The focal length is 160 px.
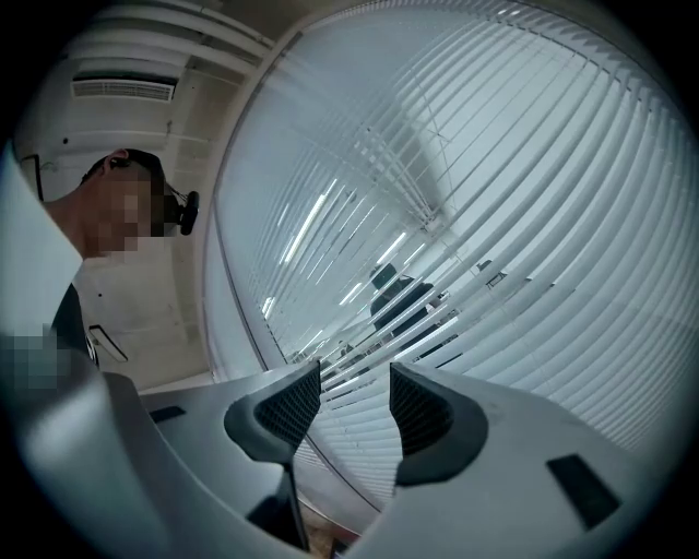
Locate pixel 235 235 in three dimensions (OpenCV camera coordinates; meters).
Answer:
(-0.398, -0.147, 0.485)

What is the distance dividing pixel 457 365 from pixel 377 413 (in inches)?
6.15

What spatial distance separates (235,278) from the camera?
494 mm

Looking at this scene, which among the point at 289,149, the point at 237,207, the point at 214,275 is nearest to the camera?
the point at 289,149

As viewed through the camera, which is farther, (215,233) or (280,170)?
(215,233)

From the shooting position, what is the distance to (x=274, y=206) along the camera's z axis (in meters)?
0.33

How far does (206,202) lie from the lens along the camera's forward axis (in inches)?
30.24

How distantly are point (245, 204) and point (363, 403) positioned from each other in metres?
0.59

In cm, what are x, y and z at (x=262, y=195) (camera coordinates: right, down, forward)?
(-22.3, -20.6, 35.8)

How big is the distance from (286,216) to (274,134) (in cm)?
26.3

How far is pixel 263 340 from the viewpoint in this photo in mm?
406

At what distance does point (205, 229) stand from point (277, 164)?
0.93m

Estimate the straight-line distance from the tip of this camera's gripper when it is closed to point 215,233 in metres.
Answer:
0.88

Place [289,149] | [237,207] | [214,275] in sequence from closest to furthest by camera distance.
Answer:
[289,149] < [237,207] < [214,275]

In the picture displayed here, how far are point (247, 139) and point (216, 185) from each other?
1.372 feet

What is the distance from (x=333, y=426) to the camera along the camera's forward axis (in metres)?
0.28

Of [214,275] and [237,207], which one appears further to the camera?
[214,275]

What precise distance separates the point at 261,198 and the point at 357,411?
0.51 meters

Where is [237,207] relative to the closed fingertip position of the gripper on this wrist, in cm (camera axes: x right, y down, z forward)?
(-38.4, -29.3, 36.6)

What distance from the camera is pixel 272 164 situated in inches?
12.99

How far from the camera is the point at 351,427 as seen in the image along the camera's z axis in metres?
0.25

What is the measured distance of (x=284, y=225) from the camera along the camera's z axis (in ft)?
1.02

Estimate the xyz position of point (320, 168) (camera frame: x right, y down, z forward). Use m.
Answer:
(-0.053, -0.184, 0.244)

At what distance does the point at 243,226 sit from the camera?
44.2cm

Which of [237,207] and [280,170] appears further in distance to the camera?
[237,207]
